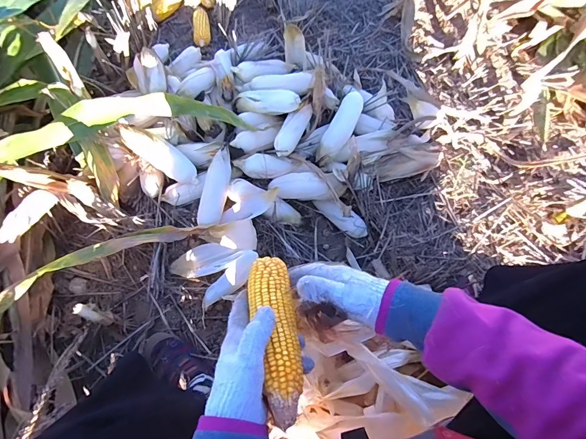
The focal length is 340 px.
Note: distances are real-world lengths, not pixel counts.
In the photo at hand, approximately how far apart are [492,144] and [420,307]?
30.99 inches

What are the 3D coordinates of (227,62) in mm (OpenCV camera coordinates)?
(-197, -463, 994)

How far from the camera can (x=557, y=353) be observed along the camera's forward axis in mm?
309

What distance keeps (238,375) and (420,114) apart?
853mm

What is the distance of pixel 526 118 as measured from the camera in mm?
1045

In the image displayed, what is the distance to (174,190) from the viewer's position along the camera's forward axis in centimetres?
85.3

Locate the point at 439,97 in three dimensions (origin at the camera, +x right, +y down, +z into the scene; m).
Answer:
(0.433, -0.365, 1.056)

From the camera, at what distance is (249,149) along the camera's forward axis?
88.4cm

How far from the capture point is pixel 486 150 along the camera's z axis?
991mm

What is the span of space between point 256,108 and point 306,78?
17.4 cm

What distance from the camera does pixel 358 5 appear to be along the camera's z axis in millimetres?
1225

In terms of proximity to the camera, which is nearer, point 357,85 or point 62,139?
point 62,139

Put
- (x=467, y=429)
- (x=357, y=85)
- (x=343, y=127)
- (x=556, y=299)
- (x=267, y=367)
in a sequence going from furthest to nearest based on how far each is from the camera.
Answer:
(x=357, y=85) → (x=343, y=127) → (x=467, y=429) → (x=556, y=299) → (x=267, y=367)

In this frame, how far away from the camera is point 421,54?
112.3cm

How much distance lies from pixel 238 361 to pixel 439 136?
89.9 centimetres

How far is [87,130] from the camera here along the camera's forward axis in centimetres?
80.6

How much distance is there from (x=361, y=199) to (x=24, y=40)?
966 millimetres

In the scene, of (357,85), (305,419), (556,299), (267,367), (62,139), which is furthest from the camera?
(357,85)

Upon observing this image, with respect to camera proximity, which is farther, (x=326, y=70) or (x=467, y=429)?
(x=326, y=70)

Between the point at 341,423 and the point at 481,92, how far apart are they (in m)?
0.962

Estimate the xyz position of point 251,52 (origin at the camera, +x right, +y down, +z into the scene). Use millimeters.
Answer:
(-129, -512, 1036)

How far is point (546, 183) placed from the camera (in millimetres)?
918

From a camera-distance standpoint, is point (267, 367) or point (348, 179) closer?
point (267, 367)
